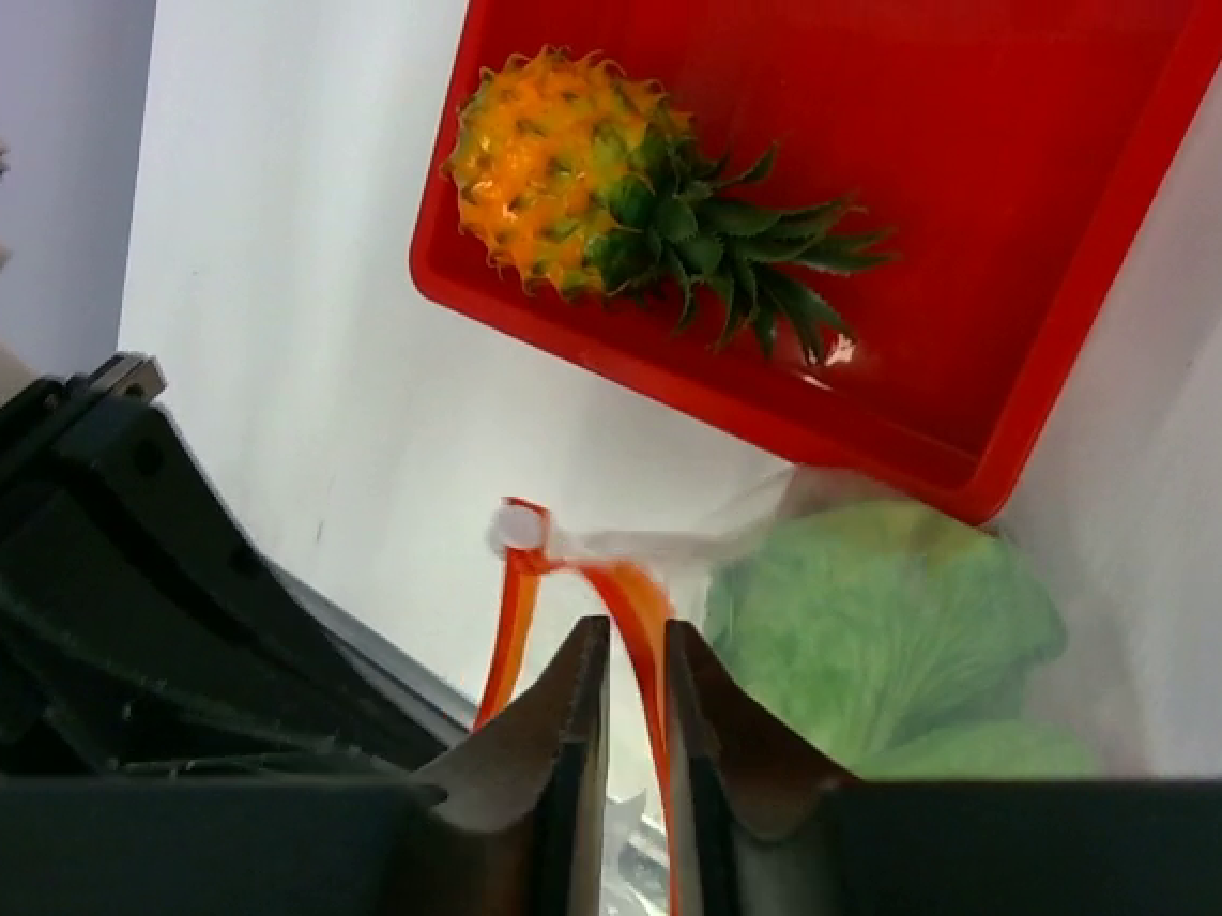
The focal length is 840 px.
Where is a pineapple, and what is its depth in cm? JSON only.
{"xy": [589, 191], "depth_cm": 32.7}
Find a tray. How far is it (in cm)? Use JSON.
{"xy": [1004, 129], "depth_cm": 32.9}
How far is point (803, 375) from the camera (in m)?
0.376
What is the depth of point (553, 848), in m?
0.078
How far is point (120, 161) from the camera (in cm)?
67.1
